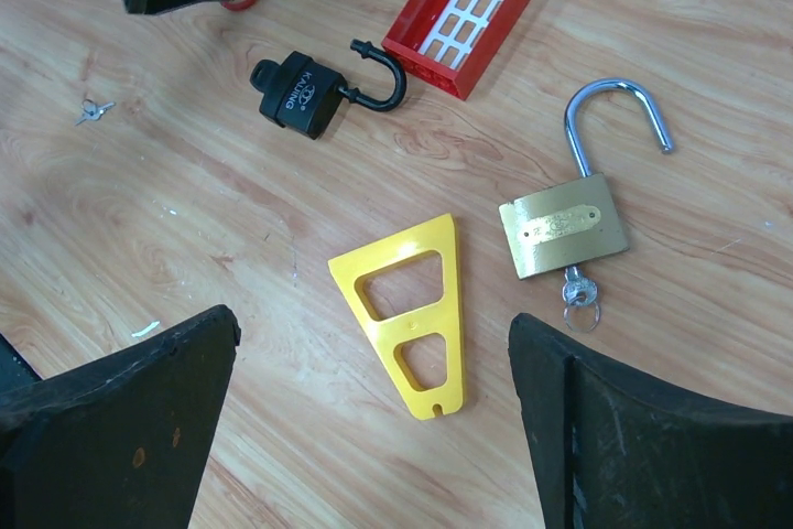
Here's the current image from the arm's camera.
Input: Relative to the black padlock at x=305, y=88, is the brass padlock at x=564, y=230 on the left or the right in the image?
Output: Right
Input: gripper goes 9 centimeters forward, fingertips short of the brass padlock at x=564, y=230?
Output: Yes
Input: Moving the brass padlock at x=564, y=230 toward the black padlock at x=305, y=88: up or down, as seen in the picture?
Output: Up
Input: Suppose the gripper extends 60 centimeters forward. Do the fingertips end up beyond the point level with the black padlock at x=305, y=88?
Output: Yes
